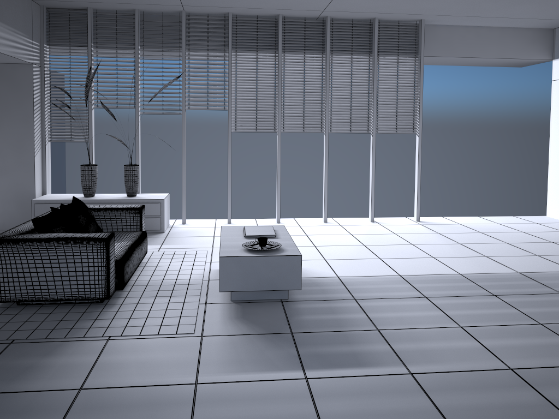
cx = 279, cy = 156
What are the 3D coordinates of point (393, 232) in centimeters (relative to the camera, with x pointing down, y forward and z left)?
(104, 657, -155)

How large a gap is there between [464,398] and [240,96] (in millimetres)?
5290

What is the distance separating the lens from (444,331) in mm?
3310

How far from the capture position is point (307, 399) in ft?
8.09

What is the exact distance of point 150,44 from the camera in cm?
711

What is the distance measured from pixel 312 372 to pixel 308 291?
139 cm

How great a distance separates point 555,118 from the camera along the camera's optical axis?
304 inches

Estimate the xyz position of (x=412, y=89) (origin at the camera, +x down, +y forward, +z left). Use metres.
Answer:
(-1.02, 7.35, -2.04)

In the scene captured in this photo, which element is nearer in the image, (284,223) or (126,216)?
(126,216)

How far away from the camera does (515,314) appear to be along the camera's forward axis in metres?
3.64

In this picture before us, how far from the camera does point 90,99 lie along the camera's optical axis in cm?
675

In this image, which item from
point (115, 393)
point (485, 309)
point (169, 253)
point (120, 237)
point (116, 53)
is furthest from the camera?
point (116, 53)

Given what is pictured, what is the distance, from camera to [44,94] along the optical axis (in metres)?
6.67

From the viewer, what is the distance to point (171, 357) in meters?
2.91

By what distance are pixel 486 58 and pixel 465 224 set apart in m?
2.70

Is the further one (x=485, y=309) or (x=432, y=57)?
(x=432, y=57)

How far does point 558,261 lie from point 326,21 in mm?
4333

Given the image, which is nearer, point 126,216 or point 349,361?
point 349,361

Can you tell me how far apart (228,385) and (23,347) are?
1.40 metres

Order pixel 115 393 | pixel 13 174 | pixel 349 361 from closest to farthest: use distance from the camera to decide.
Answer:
pixel 115 393
pixel 349 361
pixel 13 174

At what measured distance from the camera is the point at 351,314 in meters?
3.61

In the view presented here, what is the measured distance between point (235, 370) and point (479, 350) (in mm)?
1537

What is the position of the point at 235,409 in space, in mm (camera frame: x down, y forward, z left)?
(1248, 2368, 216)
